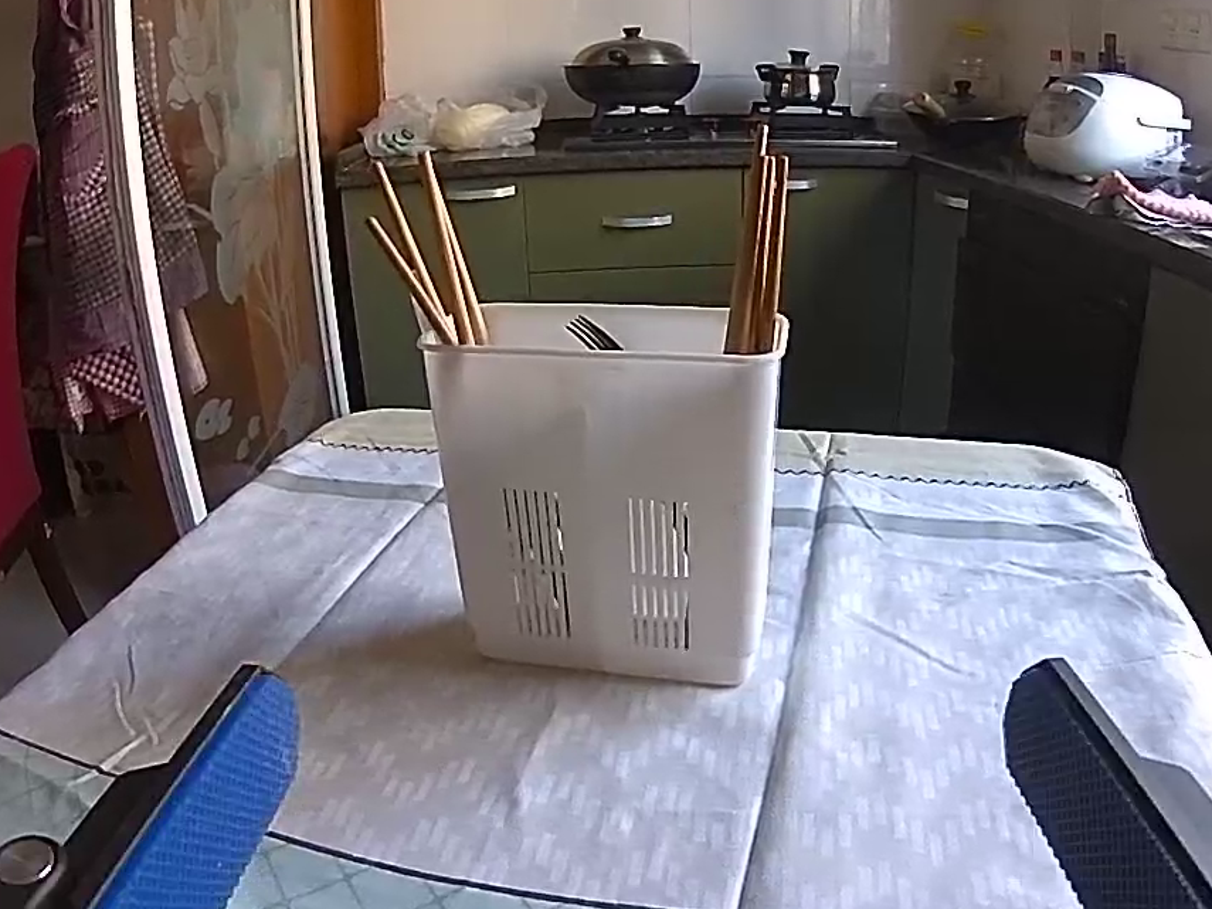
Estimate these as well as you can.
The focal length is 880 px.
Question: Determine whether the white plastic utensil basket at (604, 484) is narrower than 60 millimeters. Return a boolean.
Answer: False

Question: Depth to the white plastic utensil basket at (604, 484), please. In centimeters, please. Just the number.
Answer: 34.3

